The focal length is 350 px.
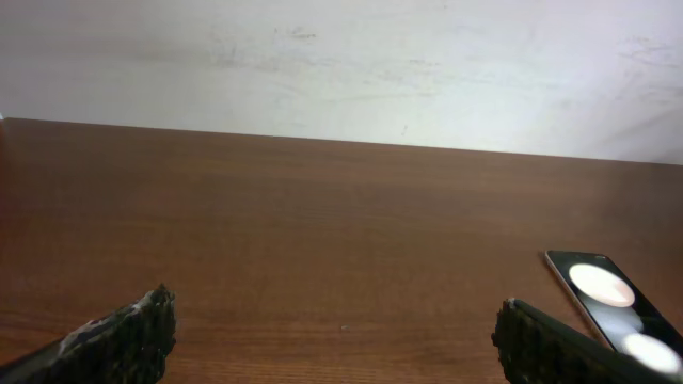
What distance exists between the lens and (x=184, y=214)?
407 millimetres

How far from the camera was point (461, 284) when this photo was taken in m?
0.34

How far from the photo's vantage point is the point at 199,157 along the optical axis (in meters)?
0.53

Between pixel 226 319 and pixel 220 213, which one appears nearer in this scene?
pixel 226 319

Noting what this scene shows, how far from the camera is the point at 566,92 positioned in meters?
0.59

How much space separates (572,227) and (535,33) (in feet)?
1.02

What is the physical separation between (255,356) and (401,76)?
0.47 meters

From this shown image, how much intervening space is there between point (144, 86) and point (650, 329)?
727 mm

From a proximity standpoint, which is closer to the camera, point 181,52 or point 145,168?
point 145,168

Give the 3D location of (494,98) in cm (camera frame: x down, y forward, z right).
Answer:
(-16.1, 59.2, 26.2)

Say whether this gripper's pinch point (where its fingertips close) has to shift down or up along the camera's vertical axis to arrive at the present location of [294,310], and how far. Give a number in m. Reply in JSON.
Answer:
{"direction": "down", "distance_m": 0.070}

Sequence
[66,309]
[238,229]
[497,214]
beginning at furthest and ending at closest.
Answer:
[497,214]
[238,229]
[66,309]

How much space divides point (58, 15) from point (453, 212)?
65.1cm

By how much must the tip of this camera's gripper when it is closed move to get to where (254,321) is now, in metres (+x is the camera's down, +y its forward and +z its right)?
(0.075, 0.195, -0.072)

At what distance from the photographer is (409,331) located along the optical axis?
293mm

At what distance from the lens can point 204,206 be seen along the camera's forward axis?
0.42m

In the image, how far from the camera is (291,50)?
1.805 feet

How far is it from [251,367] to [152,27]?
0.52 meters

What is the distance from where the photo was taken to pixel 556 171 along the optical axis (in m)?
0.59

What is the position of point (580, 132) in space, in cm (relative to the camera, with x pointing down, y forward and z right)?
(-10.9, 62.5, 43.3)

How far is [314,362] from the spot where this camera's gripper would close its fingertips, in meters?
0.19

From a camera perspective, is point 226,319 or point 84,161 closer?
point 226,319

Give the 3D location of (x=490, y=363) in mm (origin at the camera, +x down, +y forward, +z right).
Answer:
(135, 272, 118)

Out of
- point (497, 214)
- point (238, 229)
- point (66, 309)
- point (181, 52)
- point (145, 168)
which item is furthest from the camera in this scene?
point (181, 52)

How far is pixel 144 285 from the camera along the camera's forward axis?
31.3cm

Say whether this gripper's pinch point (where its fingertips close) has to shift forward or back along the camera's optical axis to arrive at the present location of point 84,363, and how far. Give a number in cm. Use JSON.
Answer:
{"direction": "back", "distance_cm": 3.1}

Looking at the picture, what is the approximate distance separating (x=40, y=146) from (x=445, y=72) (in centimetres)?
64.6
